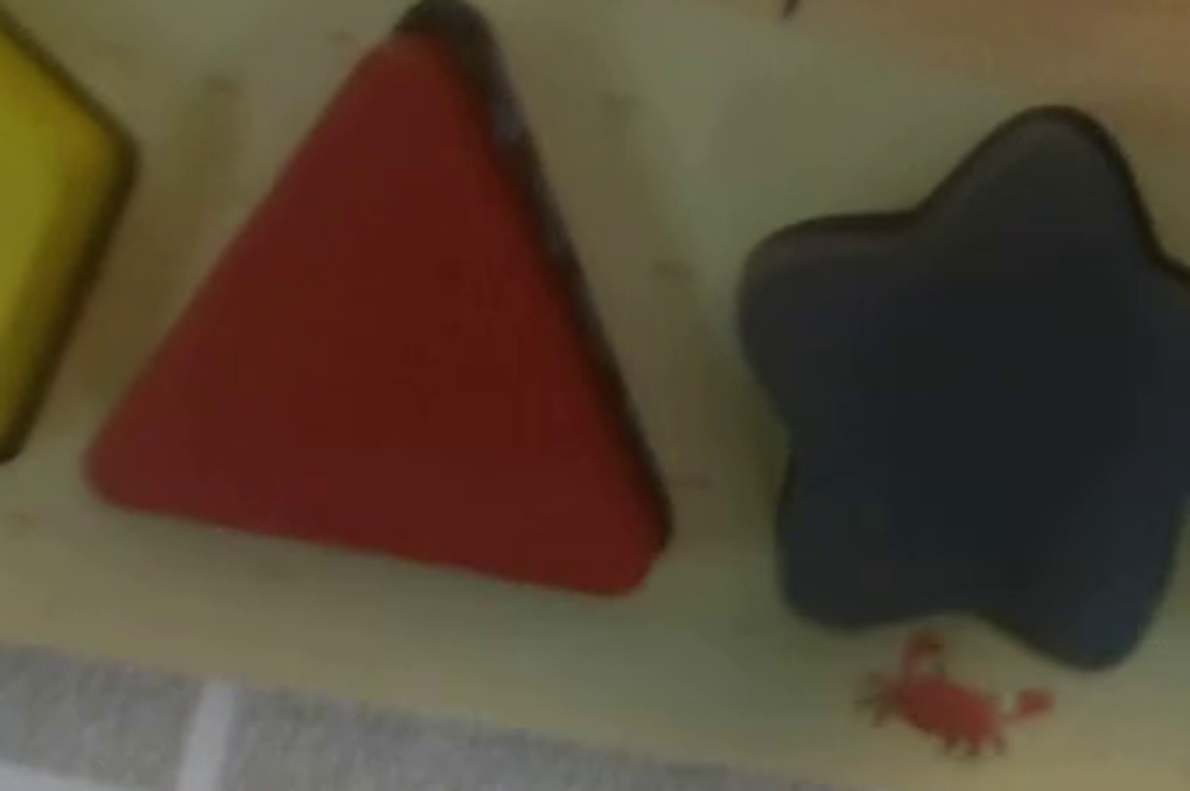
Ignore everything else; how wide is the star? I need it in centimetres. Just about 3.2 centimeters.
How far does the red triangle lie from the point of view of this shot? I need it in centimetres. The camera is 13.1 centimeters from the red triangle.
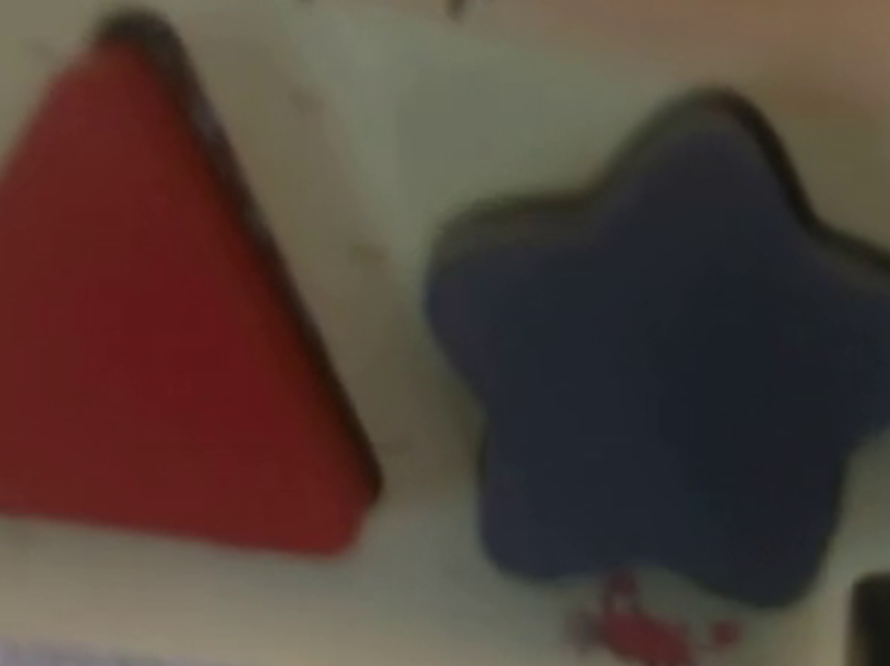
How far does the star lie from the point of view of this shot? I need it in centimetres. The camera is 11.8 centimeters from the star.
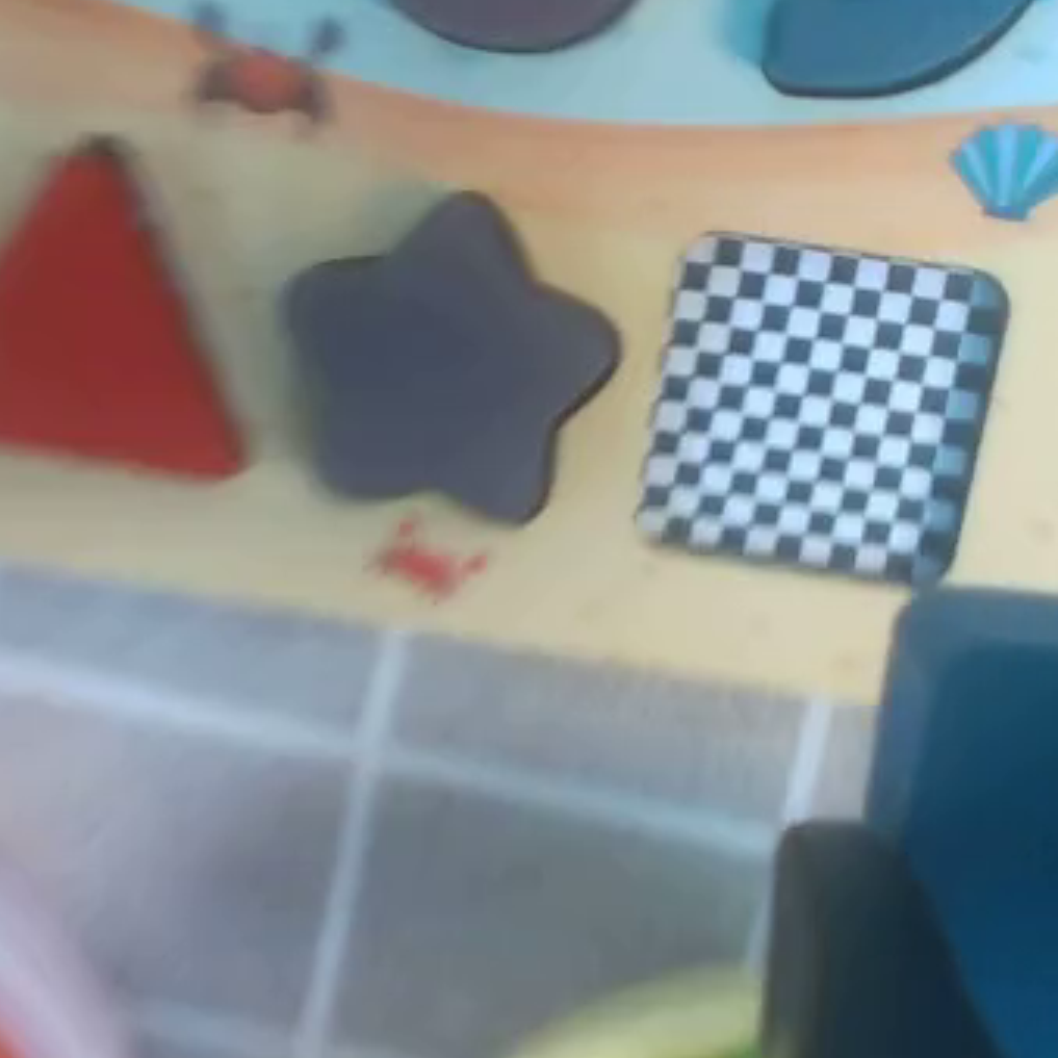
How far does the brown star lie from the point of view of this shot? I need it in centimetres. The camera is 20.0 centimeters from the brown star.
